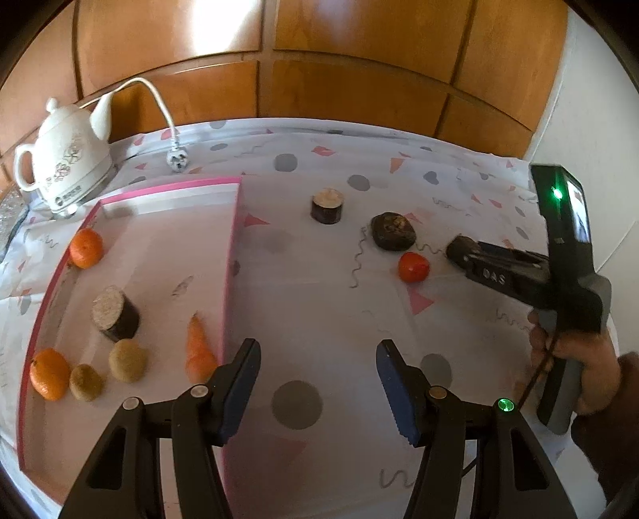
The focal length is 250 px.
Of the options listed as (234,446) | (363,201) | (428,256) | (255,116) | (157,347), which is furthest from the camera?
(255,116)

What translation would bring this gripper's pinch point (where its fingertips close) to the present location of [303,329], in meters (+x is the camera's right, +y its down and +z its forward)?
(-0.009, 0.001, 0.037)

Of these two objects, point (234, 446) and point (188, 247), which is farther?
point (188, 247)

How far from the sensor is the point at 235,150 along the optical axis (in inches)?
12.80

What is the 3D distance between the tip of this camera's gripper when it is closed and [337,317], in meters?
0.050

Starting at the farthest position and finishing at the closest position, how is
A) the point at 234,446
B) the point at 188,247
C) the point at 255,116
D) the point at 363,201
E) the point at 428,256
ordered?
the point at 255,116 > the point at 363,201 > the point at 428,256 > the point at 188,247 > the point at 234,446

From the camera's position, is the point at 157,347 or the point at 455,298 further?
the point at 455,298

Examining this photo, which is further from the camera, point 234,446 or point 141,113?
point 141,113

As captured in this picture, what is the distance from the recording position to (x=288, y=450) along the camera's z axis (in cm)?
11.6

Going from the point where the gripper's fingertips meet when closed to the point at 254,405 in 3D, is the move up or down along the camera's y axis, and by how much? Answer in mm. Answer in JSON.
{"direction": "down", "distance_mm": 43}

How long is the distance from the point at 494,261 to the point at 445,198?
21.2cm

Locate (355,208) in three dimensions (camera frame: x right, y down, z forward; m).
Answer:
(0.043, -0.077, 0.268)

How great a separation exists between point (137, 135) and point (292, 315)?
0.450 meters

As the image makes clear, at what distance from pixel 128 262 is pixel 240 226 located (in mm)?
116

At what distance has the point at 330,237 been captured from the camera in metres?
0.232

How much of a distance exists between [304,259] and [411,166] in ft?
0.822

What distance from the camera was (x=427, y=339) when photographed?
0.571 feet

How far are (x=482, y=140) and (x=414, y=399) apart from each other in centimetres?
67.0

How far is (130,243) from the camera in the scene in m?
0.192

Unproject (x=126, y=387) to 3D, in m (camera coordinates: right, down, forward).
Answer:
(-0.129, 0.075, 0.116)

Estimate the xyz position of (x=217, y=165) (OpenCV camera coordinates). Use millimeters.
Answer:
(-132, -147, 281)

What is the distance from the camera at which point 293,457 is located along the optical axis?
0.113 m

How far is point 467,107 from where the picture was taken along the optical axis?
1.250 feet

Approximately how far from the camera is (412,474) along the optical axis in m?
0.109

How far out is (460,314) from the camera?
19.3 cm

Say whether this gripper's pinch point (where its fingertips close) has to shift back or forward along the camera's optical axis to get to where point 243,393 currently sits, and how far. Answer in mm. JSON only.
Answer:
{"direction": "back", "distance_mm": 45}
